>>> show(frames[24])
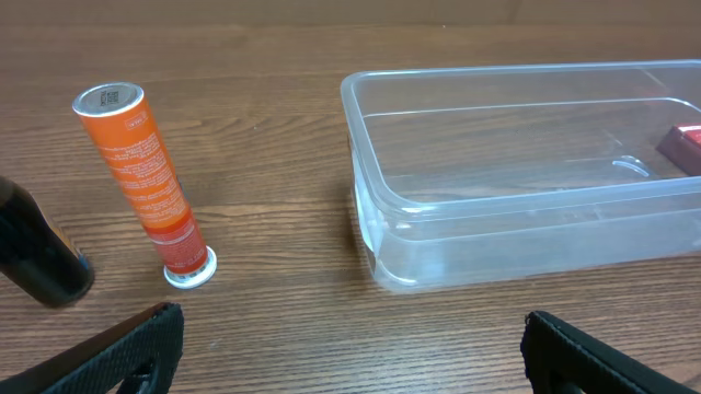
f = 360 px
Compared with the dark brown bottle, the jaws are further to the right in the image.
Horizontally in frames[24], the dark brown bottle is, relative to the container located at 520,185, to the left.
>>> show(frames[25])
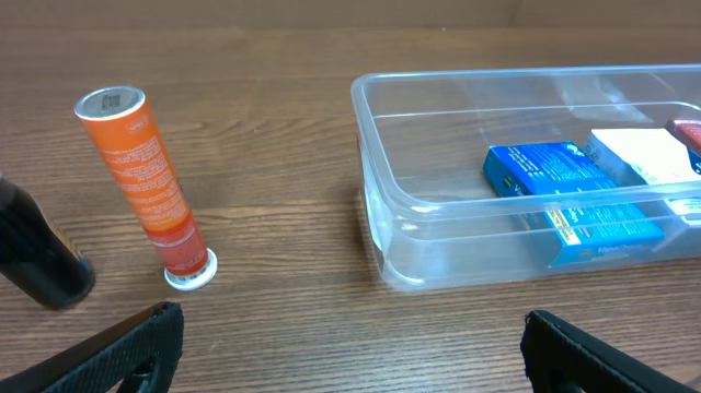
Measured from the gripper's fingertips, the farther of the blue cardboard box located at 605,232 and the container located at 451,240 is the blue cardboard box.
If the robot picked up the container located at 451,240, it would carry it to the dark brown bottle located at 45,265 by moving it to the left in the frame.
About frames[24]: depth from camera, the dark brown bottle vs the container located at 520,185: closer
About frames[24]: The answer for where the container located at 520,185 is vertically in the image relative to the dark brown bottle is up.
